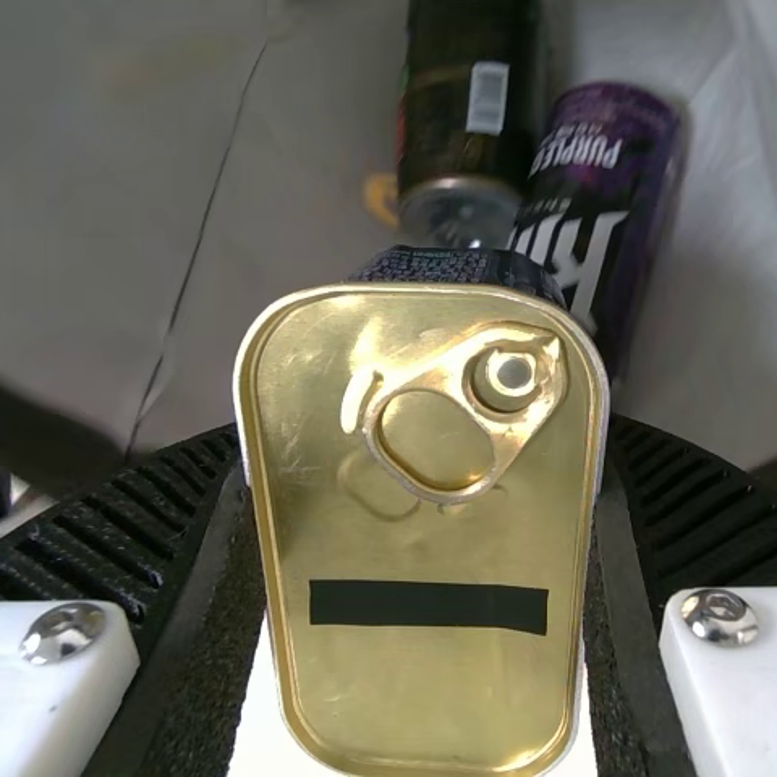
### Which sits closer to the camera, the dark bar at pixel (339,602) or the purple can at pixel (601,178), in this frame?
the dark bar

